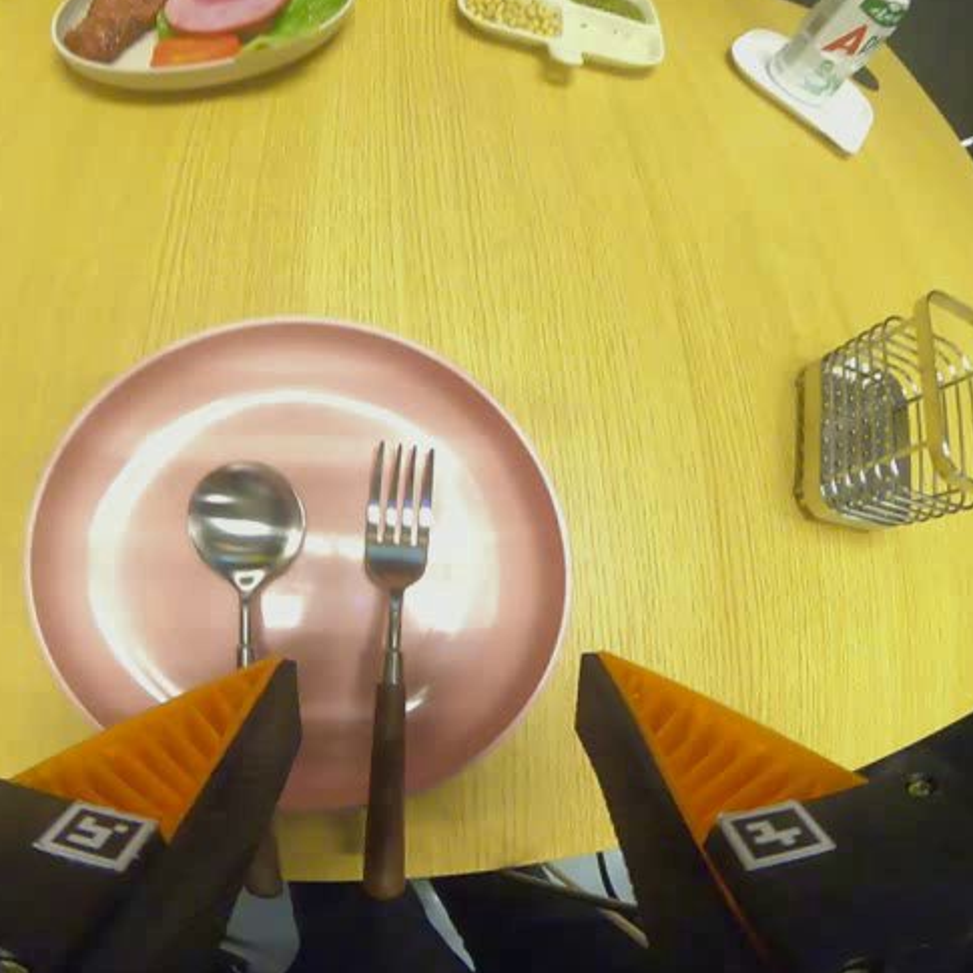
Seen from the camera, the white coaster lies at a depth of 44.2 cm.
